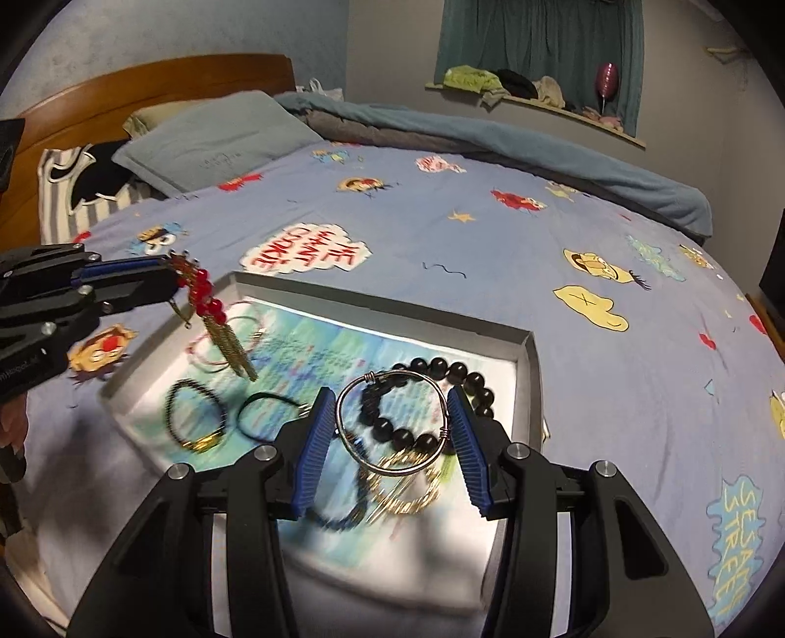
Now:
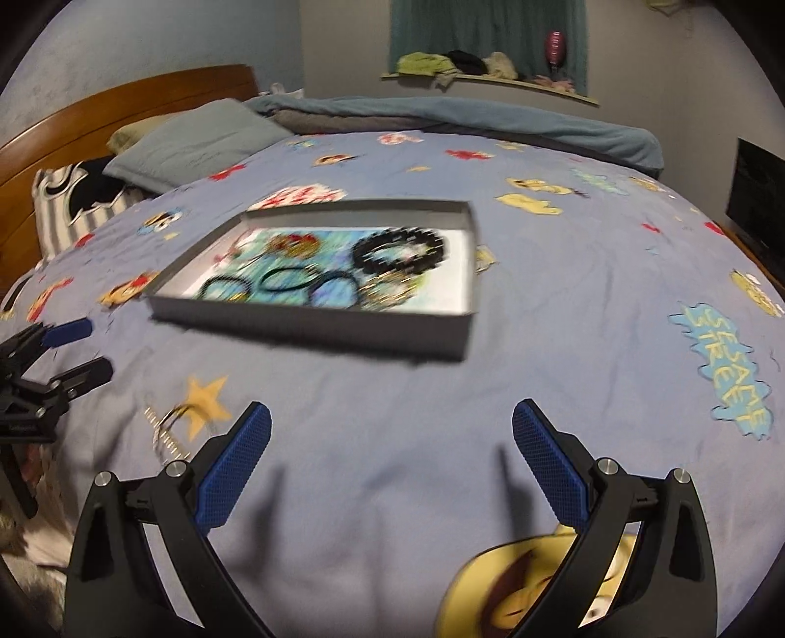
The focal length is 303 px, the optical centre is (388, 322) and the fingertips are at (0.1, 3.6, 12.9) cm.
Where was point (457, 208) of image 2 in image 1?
[513, 338]
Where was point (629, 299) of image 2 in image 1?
[677, 482]
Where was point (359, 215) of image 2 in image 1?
[379, 316]
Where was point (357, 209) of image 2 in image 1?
[378, 309]
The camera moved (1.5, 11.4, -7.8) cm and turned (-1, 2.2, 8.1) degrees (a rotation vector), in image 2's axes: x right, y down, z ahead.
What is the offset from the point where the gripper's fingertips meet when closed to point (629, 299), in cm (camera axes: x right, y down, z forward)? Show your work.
Match in image 1: (677, 482)
Lens distortion: too large to triangulate
Depth ≈ 20.9 cm
Right of the camera ≈ 21.8 cm
Down from the camera ≈ -2.1 cm
Offset = (right, down, depth) − fingertips = (21.8, -2.1, 20.9) − (0.1, 3.6, 12.9) = (21.7, -5.7, 8.0) cm
Between the fingers? no
